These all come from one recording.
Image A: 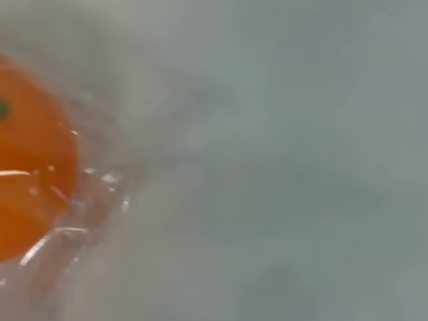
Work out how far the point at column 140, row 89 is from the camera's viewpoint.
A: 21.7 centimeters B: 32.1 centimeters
B
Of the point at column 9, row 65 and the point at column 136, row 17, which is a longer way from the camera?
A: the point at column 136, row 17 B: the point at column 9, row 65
A
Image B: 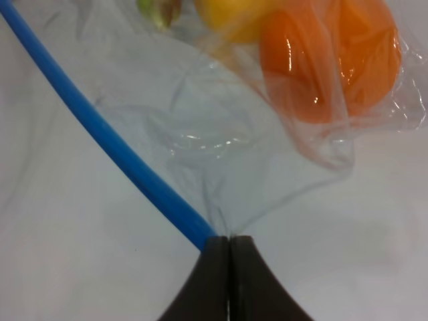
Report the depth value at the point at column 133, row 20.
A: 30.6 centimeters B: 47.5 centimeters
A
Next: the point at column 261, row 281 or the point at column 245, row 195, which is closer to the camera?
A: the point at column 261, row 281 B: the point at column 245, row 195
A
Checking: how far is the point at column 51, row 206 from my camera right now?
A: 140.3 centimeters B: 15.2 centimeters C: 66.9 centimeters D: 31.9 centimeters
D
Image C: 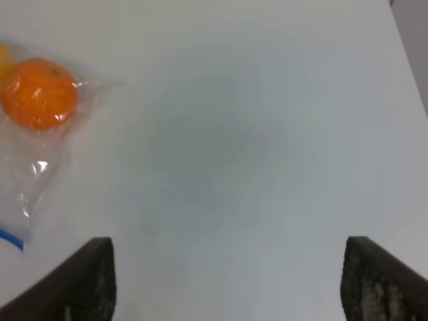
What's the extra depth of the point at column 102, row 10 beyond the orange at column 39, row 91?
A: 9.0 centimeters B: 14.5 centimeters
B
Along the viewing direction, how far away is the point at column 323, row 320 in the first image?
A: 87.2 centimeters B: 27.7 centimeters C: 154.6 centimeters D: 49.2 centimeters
B
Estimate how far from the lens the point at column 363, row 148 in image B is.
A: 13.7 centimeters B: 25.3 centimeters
B
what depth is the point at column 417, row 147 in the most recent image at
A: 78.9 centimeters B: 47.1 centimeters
B
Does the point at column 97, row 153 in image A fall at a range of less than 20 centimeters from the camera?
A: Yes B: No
B
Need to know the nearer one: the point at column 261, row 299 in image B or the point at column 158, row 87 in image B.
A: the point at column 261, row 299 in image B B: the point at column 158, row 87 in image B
A
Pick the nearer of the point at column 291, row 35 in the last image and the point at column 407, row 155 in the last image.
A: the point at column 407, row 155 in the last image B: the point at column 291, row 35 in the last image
A
